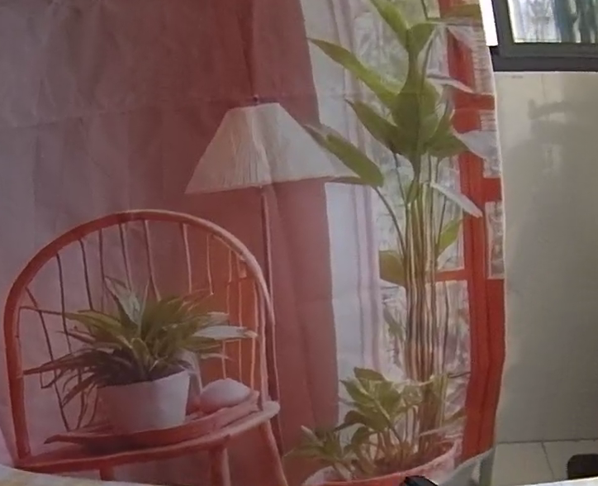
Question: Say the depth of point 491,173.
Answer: 3.6 ft

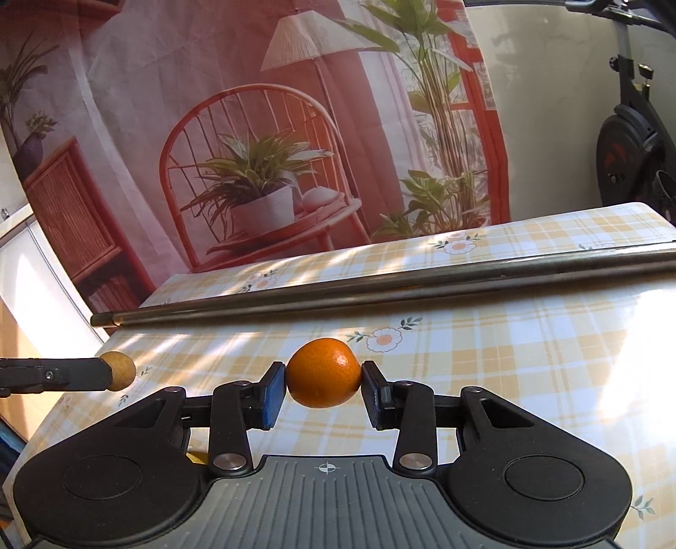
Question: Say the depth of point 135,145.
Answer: 1.7 ft

